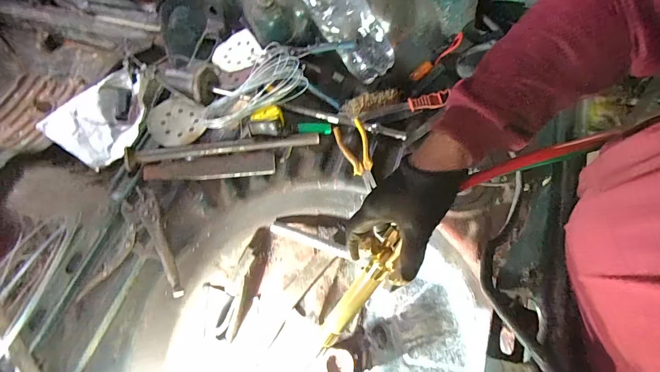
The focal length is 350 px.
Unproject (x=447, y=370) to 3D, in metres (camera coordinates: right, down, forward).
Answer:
(0.221, 0.347, 0.664)

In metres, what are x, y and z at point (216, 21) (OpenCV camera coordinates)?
(-0.269, -0.389, 0.835)

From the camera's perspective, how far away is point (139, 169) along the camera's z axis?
696mm

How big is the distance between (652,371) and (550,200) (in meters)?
0.195

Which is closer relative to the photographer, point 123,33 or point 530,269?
point 530,269

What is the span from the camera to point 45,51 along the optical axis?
1.451 m

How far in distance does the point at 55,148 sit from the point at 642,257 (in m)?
1.346

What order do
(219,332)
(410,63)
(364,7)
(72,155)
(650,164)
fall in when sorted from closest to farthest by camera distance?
(650,164), (219,332), (364,7), (410,63), (72,155)

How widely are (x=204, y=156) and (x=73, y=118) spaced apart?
679mm

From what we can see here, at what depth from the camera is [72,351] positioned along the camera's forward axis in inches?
23.01

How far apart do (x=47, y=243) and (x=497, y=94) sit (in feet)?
3.615

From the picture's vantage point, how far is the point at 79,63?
1.406 m

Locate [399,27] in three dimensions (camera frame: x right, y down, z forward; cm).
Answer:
(15.4, -35.4, 78.7)

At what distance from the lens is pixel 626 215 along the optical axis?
10.31 inches

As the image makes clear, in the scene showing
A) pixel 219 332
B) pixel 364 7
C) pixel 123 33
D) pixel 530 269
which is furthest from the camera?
pixel 123 33

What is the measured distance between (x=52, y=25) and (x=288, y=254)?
144.8 centimetres

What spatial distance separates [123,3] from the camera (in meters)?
1.221

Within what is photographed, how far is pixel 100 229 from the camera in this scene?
2.176 ft

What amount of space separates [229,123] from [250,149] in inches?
2.82

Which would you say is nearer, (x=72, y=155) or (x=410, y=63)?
(x=410, y=63)

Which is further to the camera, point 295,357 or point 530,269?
point 295,357

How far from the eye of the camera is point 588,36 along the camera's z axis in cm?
29.2

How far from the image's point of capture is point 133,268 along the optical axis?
62.7cm
